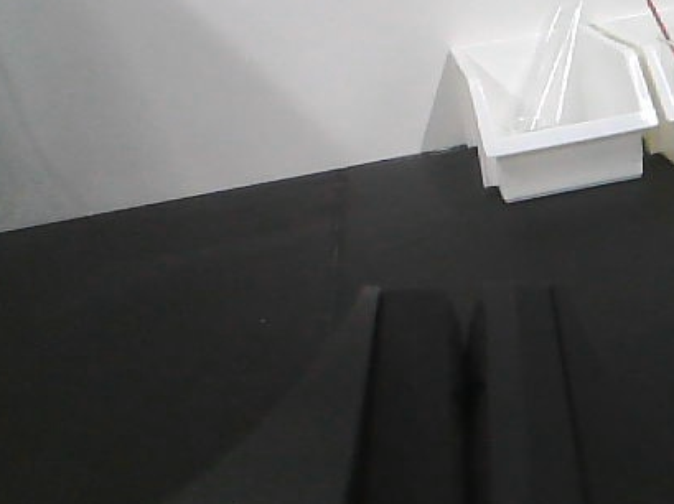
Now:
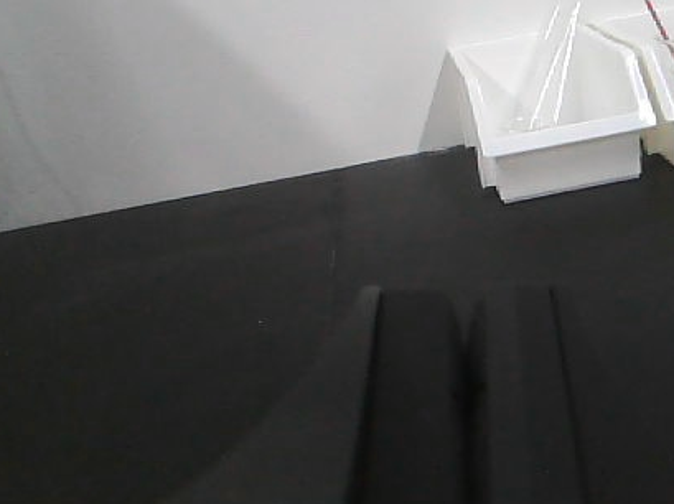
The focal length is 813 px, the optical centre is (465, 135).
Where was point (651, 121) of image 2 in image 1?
[653, 120]
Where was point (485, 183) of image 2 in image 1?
[487, 183]
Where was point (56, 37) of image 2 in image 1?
[60, 37]
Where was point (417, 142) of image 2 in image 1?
[420, 142]
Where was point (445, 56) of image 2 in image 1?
[448, 56]
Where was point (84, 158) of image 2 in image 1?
[88, 158]
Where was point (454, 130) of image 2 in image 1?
[456, 130]
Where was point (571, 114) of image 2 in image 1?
[572, 114]
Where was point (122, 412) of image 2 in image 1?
[126, 411]
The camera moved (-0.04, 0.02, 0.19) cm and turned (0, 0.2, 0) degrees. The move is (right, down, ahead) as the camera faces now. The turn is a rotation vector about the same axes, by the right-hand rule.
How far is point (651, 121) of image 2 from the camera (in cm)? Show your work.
Same point in image 1: (653, 120)
Lens distortion: small
With the camera's turn undone = (653, 120) rotated by (0, -0.2, 0) degrees = (650, 120)
Disparity in x = 650 - 651 = -1 px, too small to triangulate
Estimated depth ≈ 70.0 cm
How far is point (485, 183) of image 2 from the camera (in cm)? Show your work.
Same point in image 1: (487, 183)
Lens distortion: small
With the camera's turn undone = (487, 183) rotated by (0, -0.2, 0) degrees = (484, 183)
Disparity in x = 484 - 485 = -1 px, too small to triangulate
Estimated depth ≈ 77.0 cm
